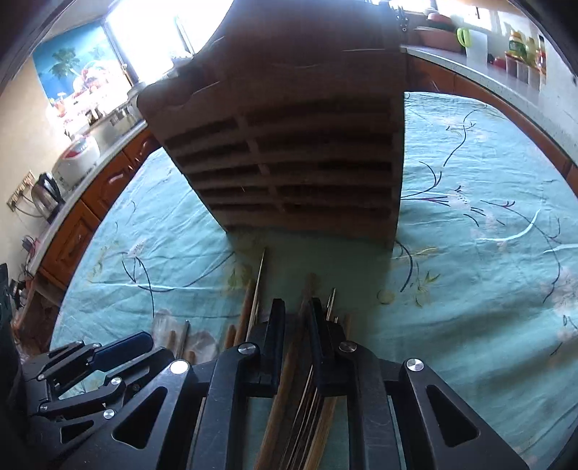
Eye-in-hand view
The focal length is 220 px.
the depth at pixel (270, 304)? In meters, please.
Approximately 0.132 m
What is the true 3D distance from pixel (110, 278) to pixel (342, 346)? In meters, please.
Approximately 0.273 m
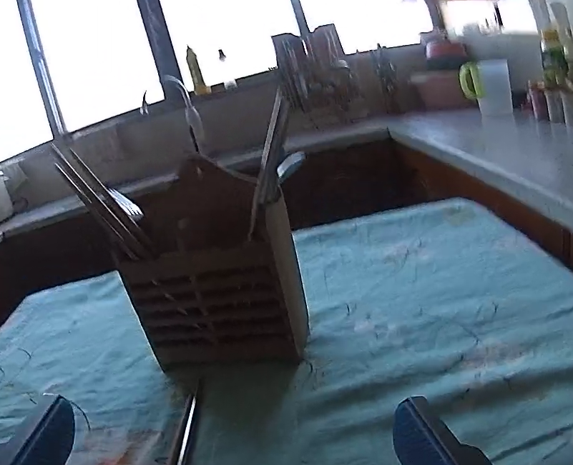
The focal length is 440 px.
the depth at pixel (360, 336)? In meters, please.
Approximately 0.369 m
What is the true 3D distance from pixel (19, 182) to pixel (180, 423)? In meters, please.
Approximately 1.896 m
